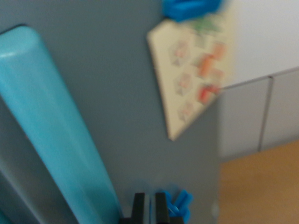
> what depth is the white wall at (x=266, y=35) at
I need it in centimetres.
36.2 centimeters
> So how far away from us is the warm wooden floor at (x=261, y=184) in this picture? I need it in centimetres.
46.4 centimeters
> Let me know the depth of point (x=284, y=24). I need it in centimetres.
35.9 centimeters
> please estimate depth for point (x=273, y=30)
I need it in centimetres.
36.1 centimeters
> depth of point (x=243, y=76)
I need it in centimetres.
39.7 centimeters
